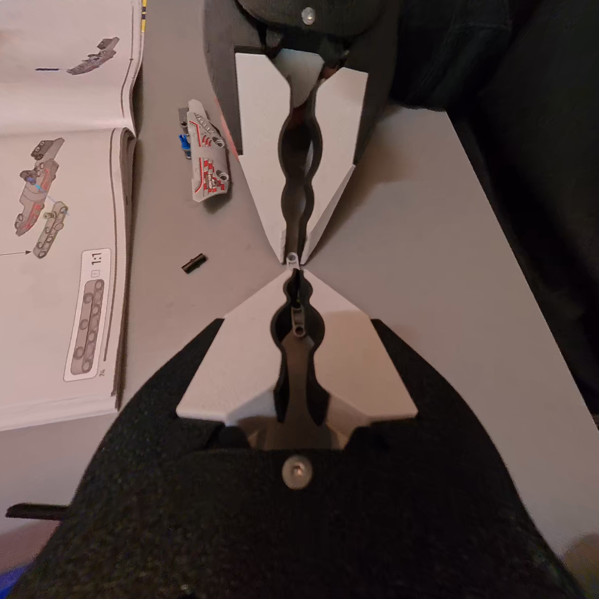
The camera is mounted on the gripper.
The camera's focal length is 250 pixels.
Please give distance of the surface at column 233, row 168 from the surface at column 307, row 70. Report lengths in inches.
3.2

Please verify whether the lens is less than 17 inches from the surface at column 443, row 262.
Yes.

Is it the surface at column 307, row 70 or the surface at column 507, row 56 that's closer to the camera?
surface at column 307, row 70

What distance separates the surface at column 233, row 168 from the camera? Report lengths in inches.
7.6

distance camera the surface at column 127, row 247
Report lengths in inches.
6.4

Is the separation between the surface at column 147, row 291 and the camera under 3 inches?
No.

